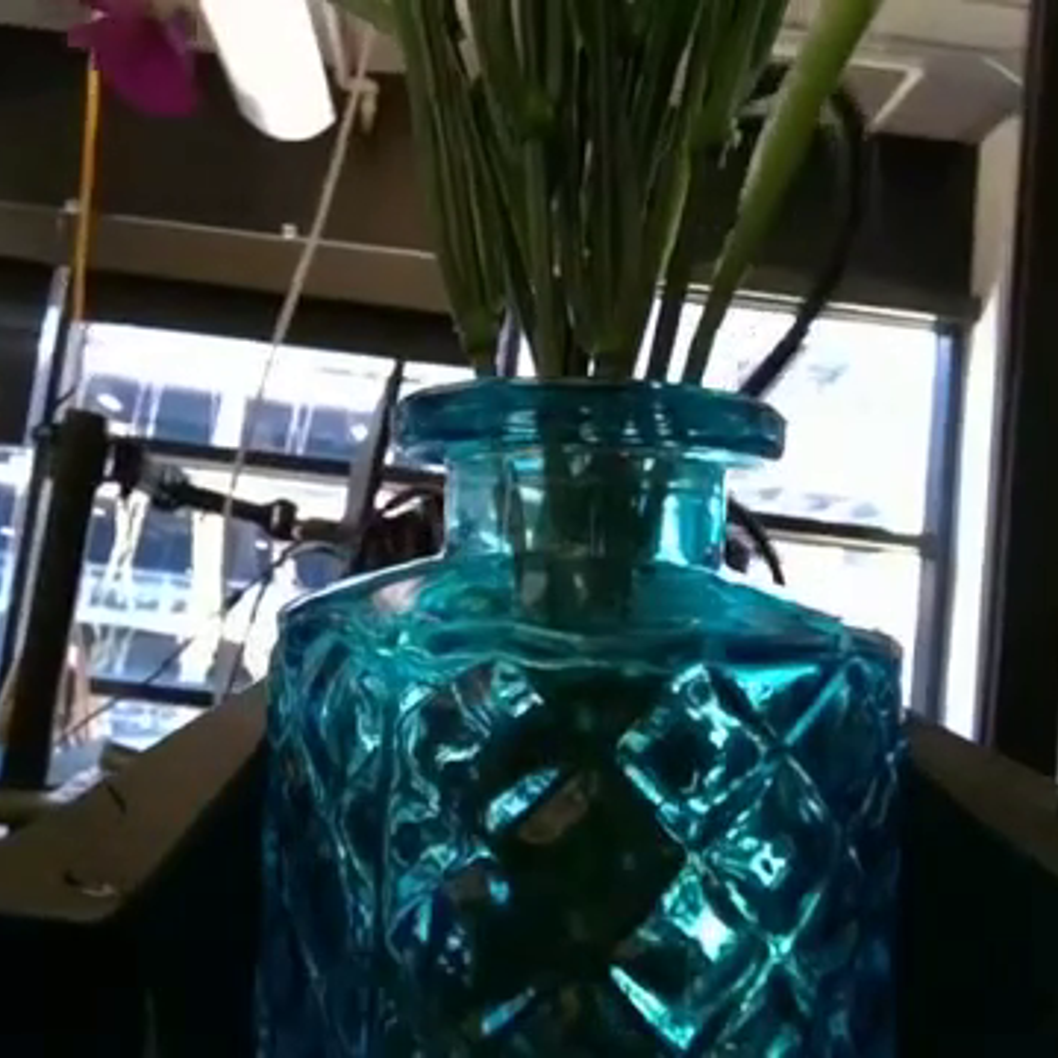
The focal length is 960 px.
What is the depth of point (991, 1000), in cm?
6.8
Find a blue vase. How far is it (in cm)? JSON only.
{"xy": [580, 783], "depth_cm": 6.8}
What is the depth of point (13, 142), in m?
2.61
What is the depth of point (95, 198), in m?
2.63
